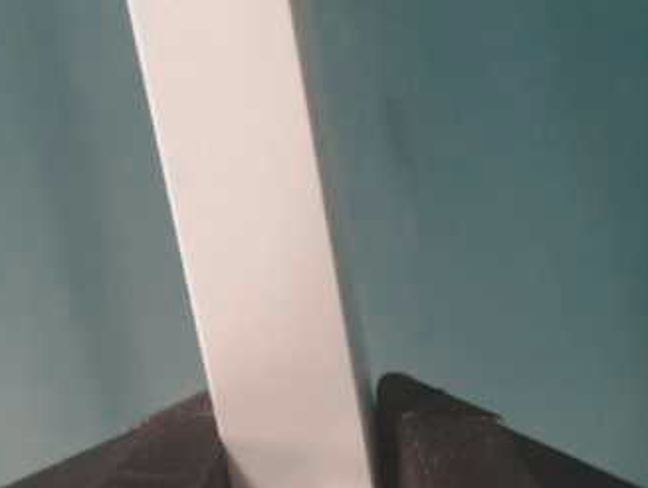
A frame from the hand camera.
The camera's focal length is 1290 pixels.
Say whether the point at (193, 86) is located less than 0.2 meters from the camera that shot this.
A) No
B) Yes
B) Yes
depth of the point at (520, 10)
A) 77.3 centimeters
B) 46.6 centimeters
B) 46.6 centimeters
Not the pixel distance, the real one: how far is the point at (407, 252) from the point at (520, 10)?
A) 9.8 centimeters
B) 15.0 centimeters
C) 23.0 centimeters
A) 9.8 centimeters
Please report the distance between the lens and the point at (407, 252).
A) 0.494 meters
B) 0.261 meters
A) 0.494 meters
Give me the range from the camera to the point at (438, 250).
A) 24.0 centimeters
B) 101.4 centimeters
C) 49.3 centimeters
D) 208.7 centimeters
C) 49.3 centimeters
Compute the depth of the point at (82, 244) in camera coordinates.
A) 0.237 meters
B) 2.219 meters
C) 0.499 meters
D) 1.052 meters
C) 0.499 meters
